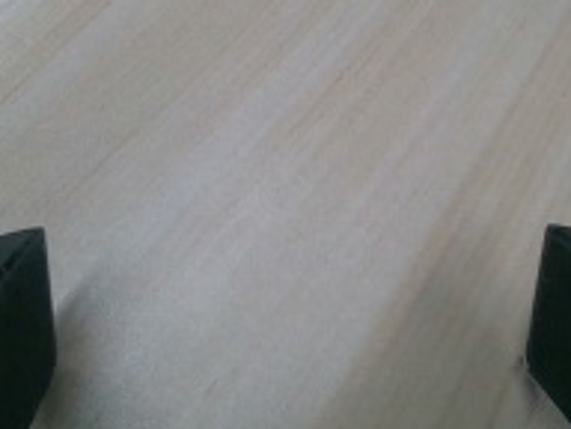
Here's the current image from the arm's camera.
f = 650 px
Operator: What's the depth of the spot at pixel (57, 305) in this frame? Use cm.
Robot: 10.7cm.
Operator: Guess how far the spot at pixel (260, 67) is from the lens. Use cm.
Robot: Looks like 13.3cm.
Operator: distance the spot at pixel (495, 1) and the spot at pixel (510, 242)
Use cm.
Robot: They're about 5.9cm apart.
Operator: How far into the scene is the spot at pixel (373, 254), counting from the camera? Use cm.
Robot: I'd estimate 11.6cm.
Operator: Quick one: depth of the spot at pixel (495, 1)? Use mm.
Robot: 147mm, roughly.
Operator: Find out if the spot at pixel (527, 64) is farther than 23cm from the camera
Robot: Nope
